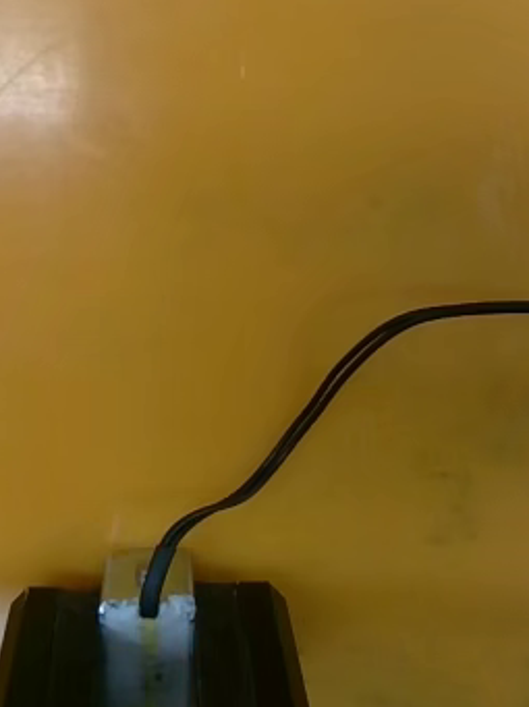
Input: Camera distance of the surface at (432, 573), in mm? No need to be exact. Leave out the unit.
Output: 107
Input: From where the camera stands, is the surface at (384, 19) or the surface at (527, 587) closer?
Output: surface at (384, 19)
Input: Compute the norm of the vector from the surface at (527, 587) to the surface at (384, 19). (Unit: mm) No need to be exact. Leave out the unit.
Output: 70
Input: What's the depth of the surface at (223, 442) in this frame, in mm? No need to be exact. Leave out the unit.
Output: 100
